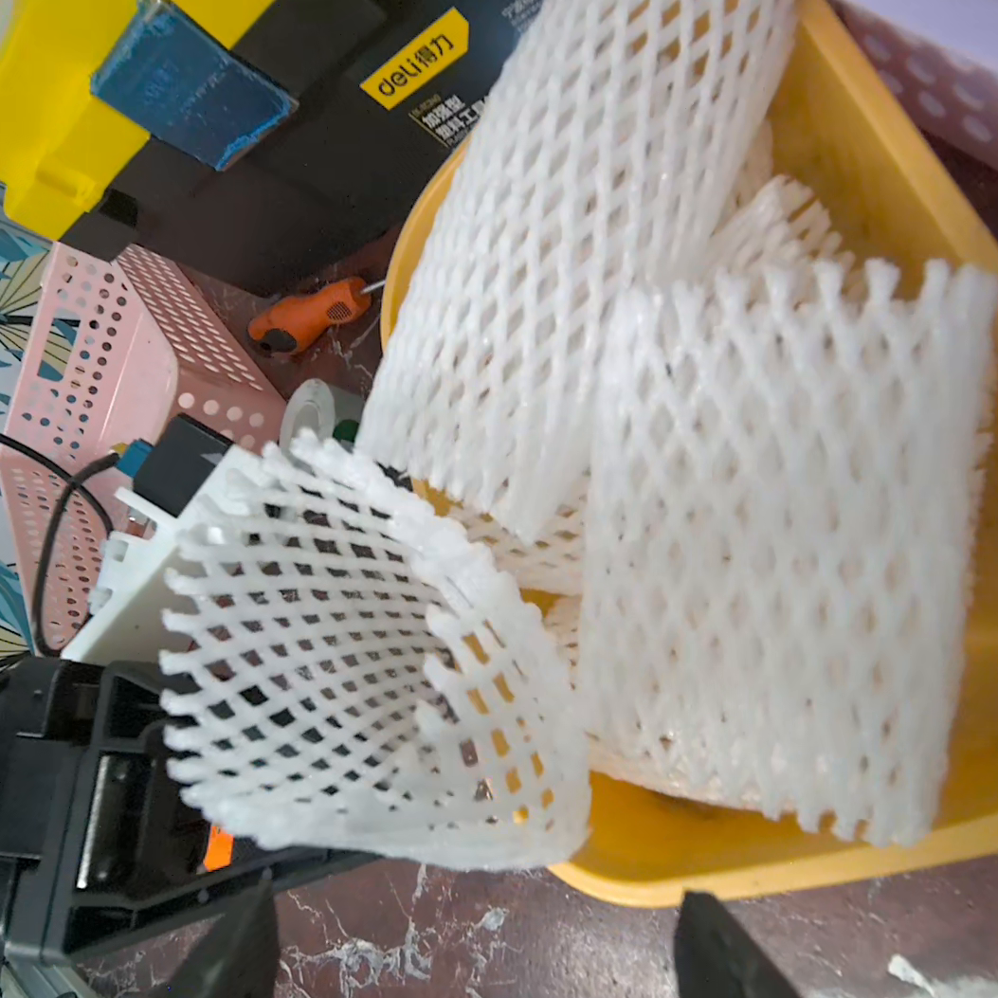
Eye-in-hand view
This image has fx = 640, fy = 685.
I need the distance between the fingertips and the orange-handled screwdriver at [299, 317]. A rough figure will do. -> 36 cm
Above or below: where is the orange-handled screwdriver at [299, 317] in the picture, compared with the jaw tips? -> above
